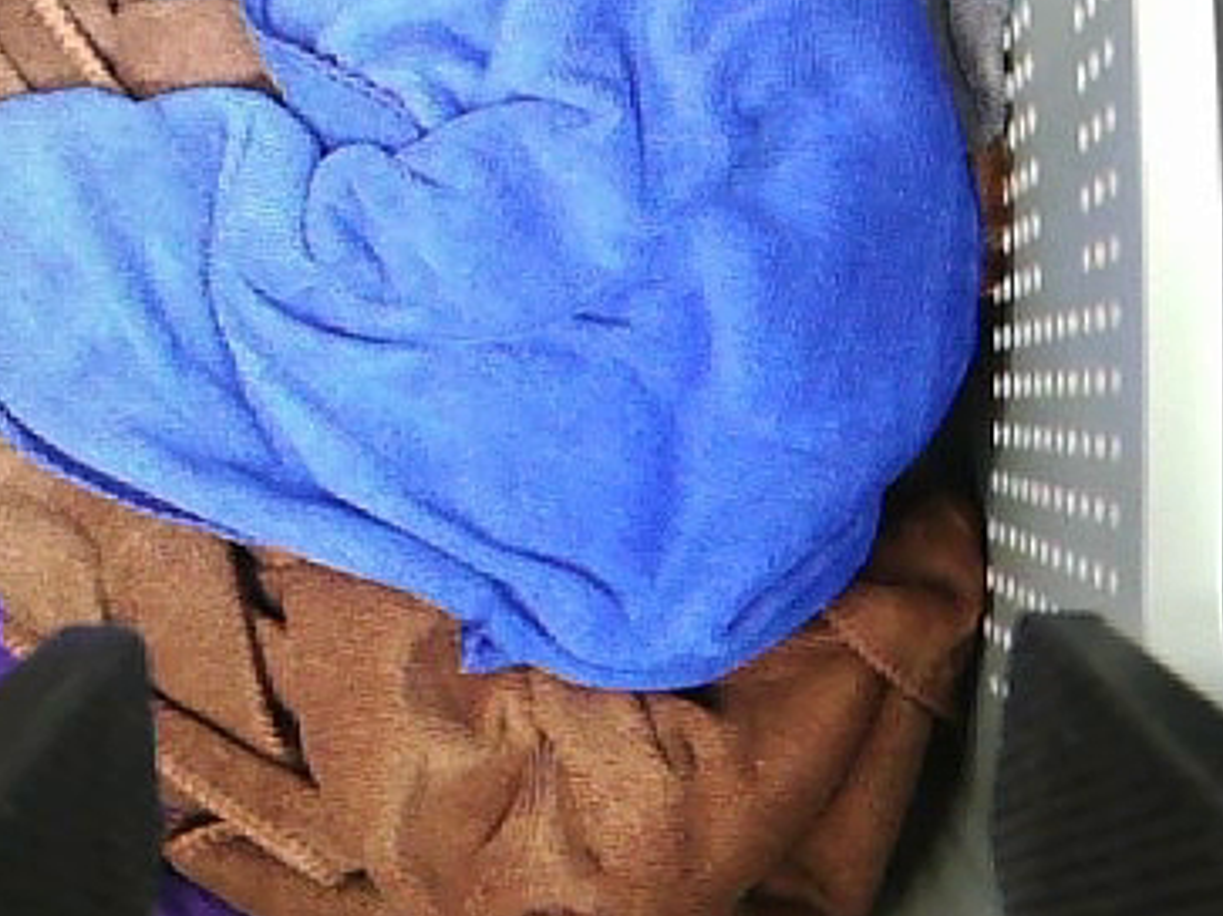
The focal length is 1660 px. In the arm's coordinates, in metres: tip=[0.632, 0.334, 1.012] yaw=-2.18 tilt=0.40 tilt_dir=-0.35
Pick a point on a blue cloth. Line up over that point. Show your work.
Blue cloth: pixel (557, 324)
Going straight down, the gripper lands at: (662, 483)
Error right in the image ≈ -0.021 m
Error up in the image ≈ 0.033 m
Image right, in the arm's axes = (cos(yaw), sin(yaw)) = (cos(-2.18), sin(-2.18)) = (-0.572, -0.820)
Image up, in the arm's axes = (-sin(yaw), cos(yaw)) = (0.820, -0.572)
Move = error right × image right + error up × image up = -0.021 × (-0.572, -0.820) + 0.033 × (0.820, -0.572) = (0.039, -0.002) m
Target = tip + move = (0.632, 0.334) + (0.039, -0.002) = (0.671, 0.332) m
Length of the move = √(0.039² + (-0.002)²) = 0.039 m
Lined up already (within 0.02 m)? 0.039 ≥ 0.02, so no
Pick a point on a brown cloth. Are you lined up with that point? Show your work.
Brown cloth: pixel (429, 816)
Going straight down, the gripper lands at: (662, 483)
Error right in the image ≈ -0.044 m
Error up in the image ≈ -0.064 m
Image right, in the arm's axes = (cos(yaw), sin(yaw)) = (cos(-2.18), sin(-2.18)) = (-0.572, -0.820)
Image up, in the arm's axes = (-sin(yaw), cos(yaw)) = (0.820, -0.572)
Move = error right × image right + error up × image up = -0.044 × (-0.572, -0.820) + (-0.064) × (0.820, -0.572) = (-0.027, 0.073) m
Target = tip + move = (0.632, 0.334) + (-0.027, 0.073) = (0.605, 0.407) m
Length of the move = √((-0.027)² + 0.073²) = 0.078 m
Lined up (within 0.02 m)? 0.078 ≥ 0.02, so no
